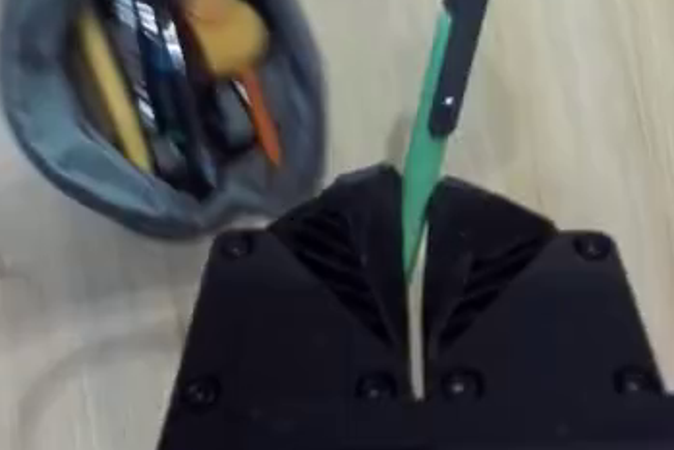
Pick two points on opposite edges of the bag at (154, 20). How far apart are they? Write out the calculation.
Actual size ≈ 12.0 cm
Opposite edges: (0, 20), (304, 20)
Apparent size = 304 - 0 = 304 px
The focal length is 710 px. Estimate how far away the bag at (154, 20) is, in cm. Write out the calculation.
Depth = focal length * actual size / apparent size = 710 * 12.0 / 304 = 28.0 cm
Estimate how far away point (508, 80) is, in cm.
40.4
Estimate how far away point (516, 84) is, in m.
0.405
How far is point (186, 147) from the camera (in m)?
0.334
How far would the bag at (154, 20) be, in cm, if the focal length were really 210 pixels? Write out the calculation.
Depth = focal length * actual size / apparent size = 210 * 12.0 / 304 = 8.3 cm
